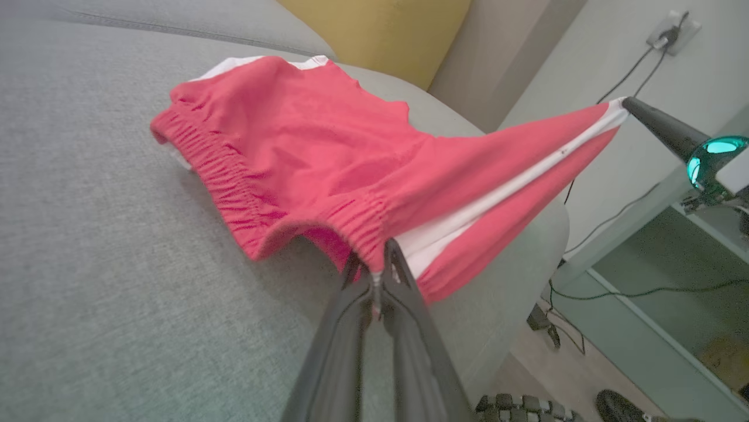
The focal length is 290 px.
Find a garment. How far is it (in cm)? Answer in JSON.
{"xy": [316, 164], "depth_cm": 20.3}
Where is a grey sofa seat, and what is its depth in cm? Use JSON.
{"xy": [157, 327], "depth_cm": 11.4}
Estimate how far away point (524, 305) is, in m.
0.25
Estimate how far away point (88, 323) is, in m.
0.10
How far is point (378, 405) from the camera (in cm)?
13.9
